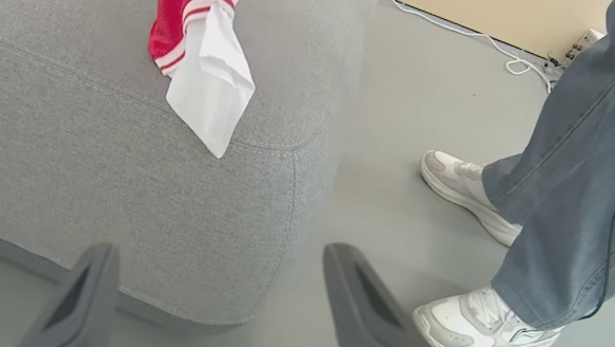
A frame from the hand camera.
Where along the depth axis is the spot at pixel <418, 122>, counting from the camera, in inches? Tell me briefly.
From the lens, the spot at pixel <418, 122> is about 49.9 in away.
Using depth, how far is the spot at pixel <527, 101> from the spot at pixel <418, 122>, in inches? Tell me briefly.
From the spot at pixel <527, 101> to the spot at pixel <418, 122> it is 18.4 in.
If I'm looking through this camera, how far away is the spot at pixel <304, 18>, in inches? Tell me briefly.
The estimated depth of the spot at pixel <304, 18> from the camera is 23.1 in.
Based on this photo, what's the distance between the spot at pixel <42, 198> and the spot at pixel <323, 156>, in inches? Tell me briefly.
Straight-line distance, the spot at pixel <42, 198> to the spot at pixel <323, 156>: 10.8 in.
What distance separates the spot at pixel <42, 198> from the camera, in inches? Tell me briefly.
Looking through the camera, the spot at pixel <42, 198> is about 18.5 in away.
Is the spot at pixel <527, 101> more in the foreground than the spot at pixel <323, 156>? (yes/no)
no
depth of the spot at pixel <435, 23>
[inches] Tell me briefly.
In this image, the depth of the spot at pixel <435, 23> is roughly 69.9 in.
depth from camera for the spot at pixel <546, 259>
[inches] Tell me briefly.
Measured from the camera, the spot at pixel <546, 259> is 28.7 in away.
